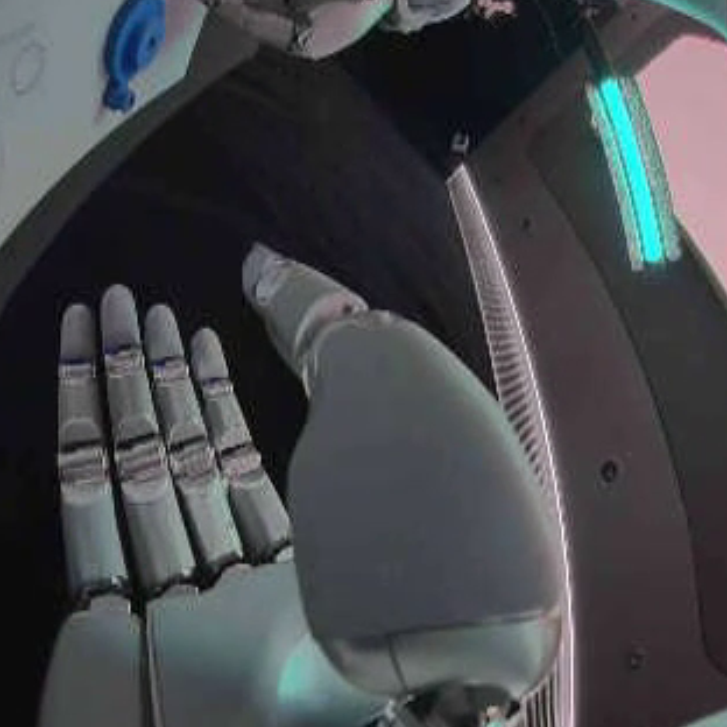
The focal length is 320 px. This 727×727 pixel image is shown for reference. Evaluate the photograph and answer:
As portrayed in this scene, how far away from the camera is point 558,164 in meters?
2.018

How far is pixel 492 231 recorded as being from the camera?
2490 millimetres

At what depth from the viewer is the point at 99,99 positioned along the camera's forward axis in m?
0.144

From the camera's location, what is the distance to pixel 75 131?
136 millimetres

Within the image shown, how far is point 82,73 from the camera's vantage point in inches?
4.40

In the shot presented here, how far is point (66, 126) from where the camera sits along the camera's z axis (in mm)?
123
